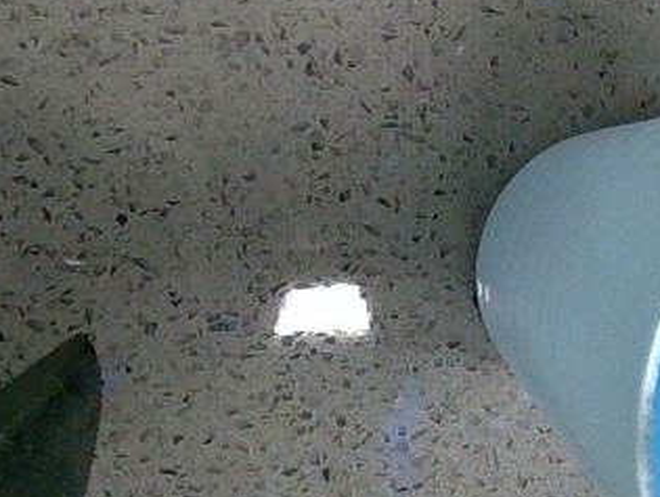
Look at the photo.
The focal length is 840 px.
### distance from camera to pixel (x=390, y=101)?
16.4 centimetres

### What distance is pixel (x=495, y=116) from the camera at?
16.8 centimetres

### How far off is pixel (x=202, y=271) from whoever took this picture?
16.2 centimetres

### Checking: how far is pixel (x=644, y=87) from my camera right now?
17.3 centimetres

